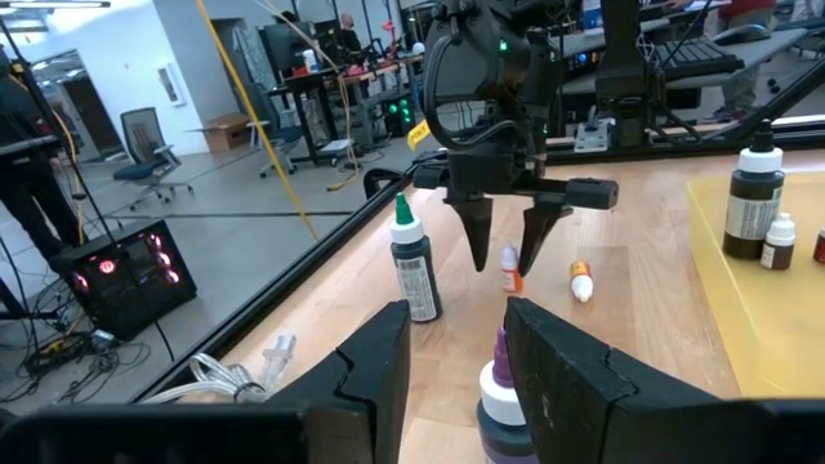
Looking from the bottom of the picture upward, is the purple-tipped bottle at pixel (500,386) seen later than the green-labelled bottle at pixel (413,263)? no
With only the camera's flash lighting them and equally reflective surfaces, which should I tell someone will look brighter, the green-labelled bottle at pixel (413,263) or the purple-tipped bottle at pixel (500,386)? the purple-tipped bottle
Judging sizes from this photo as if everything were the same distance away, would you underestimate or overestimate the size of the purple-tipped bottle at pixel (500,386) relative to the green-labelled bottle at pixel (413,263)? overestimate
